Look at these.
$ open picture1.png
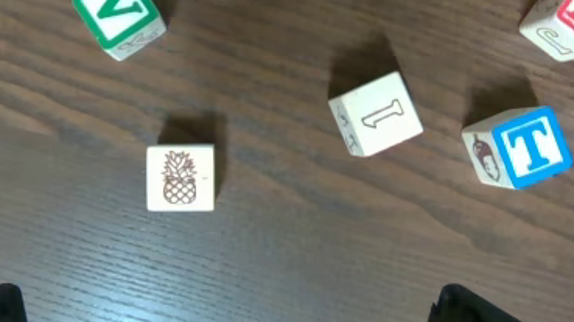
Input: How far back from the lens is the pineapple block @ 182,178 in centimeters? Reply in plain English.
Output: About 22.4cm.
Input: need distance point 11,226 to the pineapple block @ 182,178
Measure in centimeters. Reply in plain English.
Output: I'd say 10.0cm.
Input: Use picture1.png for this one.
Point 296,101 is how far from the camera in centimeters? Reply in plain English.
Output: Estimated at 26.1cm.
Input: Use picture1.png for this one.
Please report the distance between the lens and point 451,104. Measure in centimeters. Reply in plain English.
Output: Close to 27.1cm.
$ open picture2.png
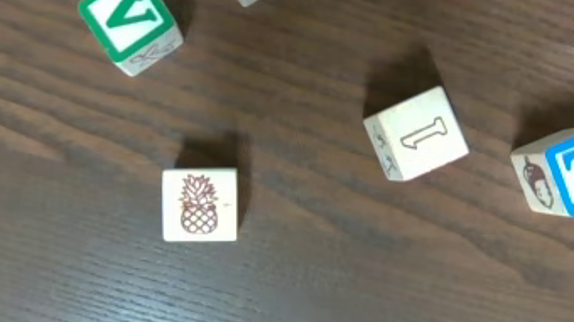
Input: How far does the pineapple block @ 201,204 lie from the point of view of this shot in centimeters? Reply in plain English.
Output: The pineapple block @ 201,204 sits about 22.1cm away.
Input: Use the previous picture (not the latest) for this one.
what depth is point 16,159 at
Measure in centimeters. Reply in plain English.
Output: 24.4cm from the camera.
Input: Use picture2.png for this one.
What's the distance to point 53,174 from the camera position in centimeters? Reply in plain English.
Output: Point 53,174 sits about 24.7cm away.
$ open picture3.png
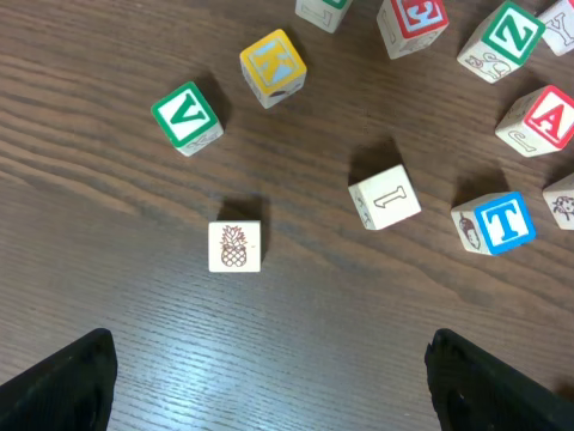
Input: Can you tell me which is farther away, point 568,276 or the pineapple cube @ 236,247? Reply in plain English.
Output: It would be point 568,276.
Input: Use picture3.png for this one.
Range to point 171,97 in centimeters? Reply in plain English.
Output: Maybe 22.5cm.
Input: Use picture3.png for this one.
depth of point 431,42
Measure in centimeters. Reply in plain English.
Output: About 25.7cm.
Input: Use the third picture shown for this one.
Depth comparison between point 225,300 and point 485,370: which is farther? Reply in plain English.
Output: Looks like point 225,300.
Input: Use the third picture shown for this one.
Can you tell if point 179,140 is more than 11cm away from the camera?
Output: yes
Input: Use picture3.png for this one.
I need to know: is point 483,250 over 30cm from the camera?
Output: no
